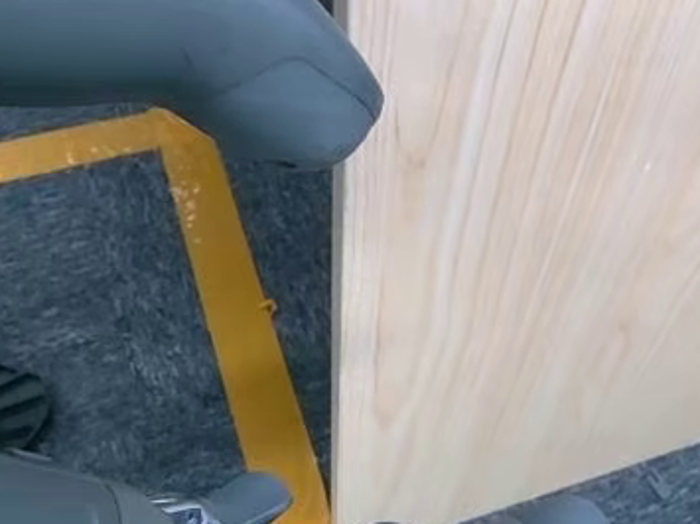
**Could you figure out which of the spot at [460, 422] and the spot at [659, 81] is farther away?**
Of the spot at [460, 422] and the spot at [659, 81], the camera is farther from the spot at [460, 422].

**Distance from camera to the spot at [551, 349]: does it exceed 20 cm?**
yes

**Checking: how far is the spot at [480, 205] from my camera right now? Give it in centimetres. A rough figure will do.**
The spot at [480, 205] is at a depth of 37 cm.

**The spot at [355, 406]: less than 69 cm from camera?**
yes

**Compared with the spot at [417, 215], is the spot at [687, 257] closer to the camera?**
no

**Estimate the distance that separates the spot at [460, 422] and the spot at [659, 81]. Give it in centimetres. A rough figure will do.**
From the spot at [460, 422] to the spot at [659, 81] it is 28 cm.

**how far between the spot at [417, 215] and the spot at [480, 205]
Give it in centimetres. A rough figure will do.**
In the real scene, the spot at [417, 215] and the spot at [480, 205] are separated by 3 cm, point to point.

